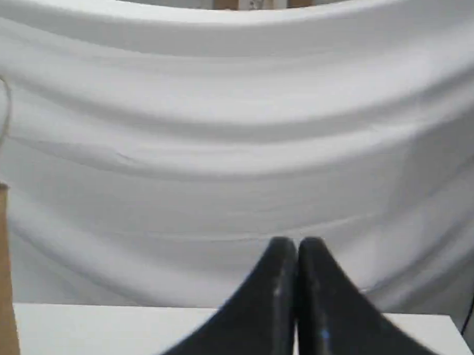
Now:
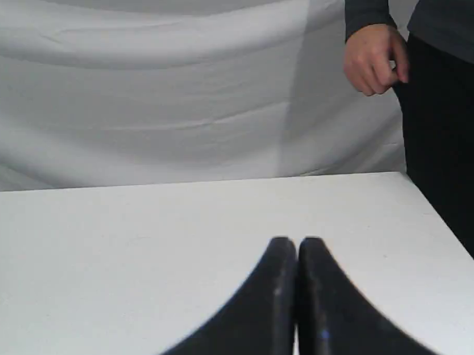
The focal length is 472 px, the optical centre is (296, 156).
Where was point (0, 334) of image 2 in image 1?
out of view
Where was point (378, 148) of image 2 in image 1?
[425, 271]
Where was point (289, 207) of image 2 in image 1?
hidden
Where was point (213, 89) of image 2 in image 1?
[267, 206]
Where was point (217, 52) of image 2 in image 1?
[273, 173]
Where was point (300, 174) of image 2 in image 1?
hidden
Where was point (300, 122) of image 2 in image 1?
[348, 241]
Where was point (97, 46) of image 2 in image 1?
[167, 164]
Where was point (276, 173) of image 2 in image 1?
hidden
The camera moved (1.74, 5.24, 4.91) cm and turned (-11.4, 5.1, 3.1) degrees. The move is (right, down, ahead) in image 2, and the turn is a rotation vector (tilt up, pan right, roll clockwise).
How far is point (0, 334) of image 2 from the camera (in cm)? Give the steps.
Match in image 1: out of view, so can't triangulate
Estimated depth ≈ 39.5 cm
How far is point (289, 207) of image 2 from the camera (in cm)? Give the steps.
Match in image 1: hidden, so can't triangulate
Estimated depth ≈ 56.4 cm
